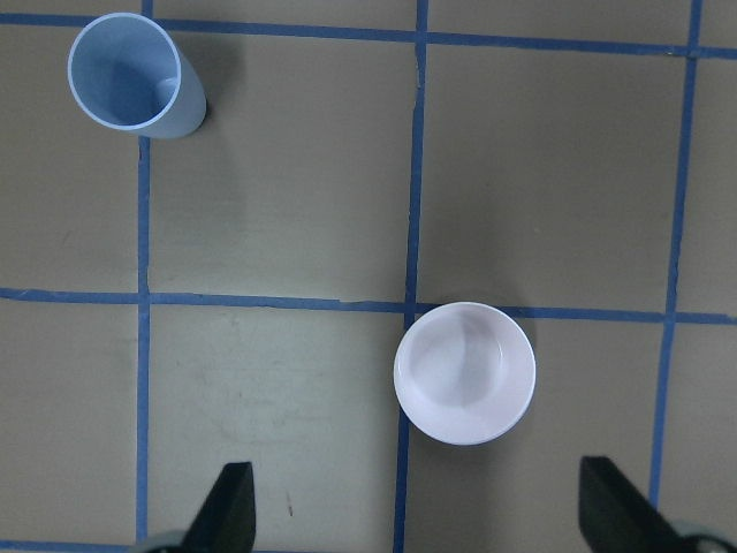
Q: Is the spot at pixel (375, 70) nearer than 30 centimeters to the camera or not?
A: no
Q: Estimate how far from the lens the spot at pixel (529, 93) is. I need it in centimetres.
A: 47.3
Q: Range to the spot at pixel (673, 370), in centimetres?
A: 49.7
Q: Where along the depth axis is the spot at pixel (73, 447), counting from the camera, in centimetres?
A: 49.1
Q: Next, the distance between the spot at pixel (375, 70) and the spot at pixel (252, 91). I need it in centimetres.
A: 11.0
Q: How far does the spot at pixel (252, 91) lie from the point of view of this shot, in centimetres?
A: 46.9
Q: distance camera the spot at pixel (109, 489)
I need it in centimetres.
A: 49.5
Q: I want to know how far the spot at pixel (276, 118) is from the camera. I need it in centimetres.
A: 47.1
